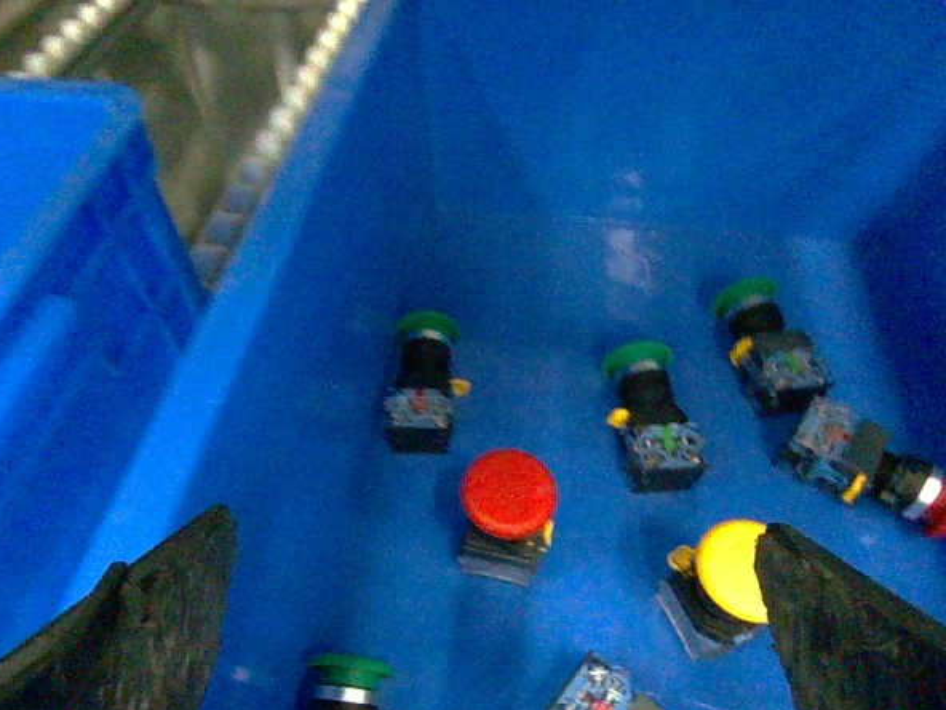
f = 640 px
> As the camera sees it, on which side, left or right, is the yellow button at pixel 727,547 free to be touched without a sideways swipe also catching the red button at pixel 510,494?
[a] left [b] right
b
> Reading the image from its right edge, does the red button at pixel 510,494 come later than the yellow button at pixel 727,547?
[a] yes [b] no
a
